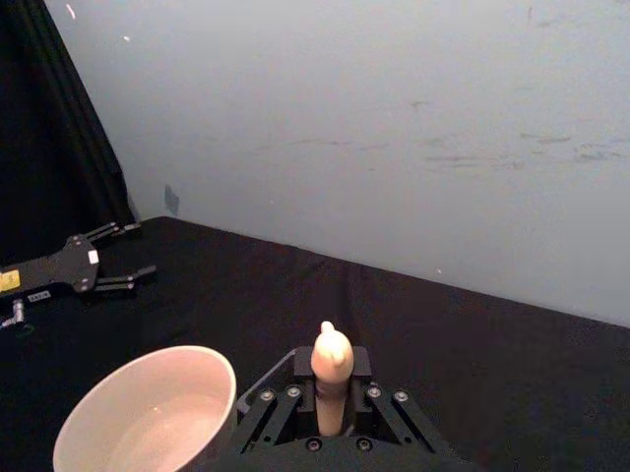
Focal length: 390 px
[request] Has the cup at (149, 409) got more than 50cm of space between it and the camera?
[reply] no
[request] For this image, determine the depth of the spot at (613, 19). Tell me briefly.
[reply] Somewhere near 28.7cm.
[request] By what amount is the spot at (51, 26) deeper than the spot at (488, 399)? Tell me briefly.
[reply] I'd say 51.3cm.
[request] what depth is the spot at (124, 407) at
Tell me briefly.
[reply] Approximately 32.7cm.
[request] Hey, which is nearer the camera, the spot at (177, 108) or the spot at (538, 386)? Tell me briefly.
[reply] The spot at (538, 386) is nearer the lens.
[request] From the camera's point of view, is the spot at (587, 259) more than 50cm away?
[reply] no
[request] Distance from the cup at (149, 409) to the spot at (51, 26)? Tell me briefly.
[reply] 89.7cm
